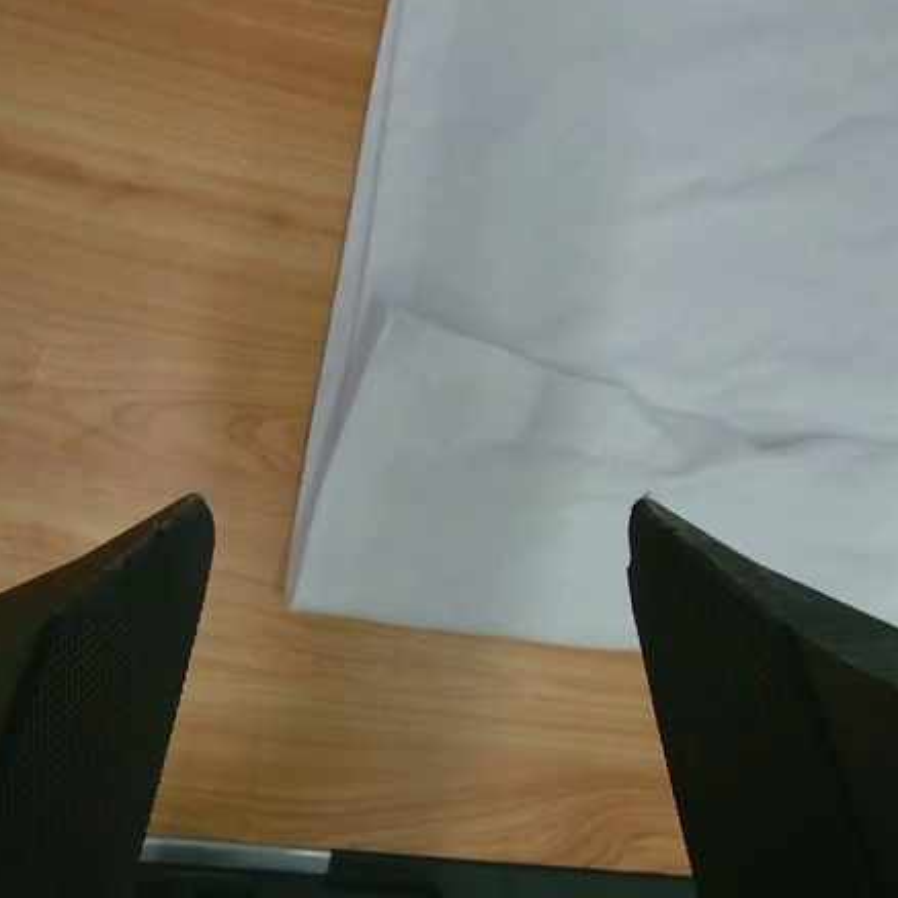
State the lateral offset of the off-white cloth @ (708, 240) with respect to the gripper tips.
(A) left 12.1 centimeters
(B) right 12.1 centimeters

B

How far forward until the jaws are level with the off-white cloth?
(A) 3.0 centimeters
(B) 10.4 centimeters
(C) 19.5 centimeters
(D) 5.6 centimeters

C

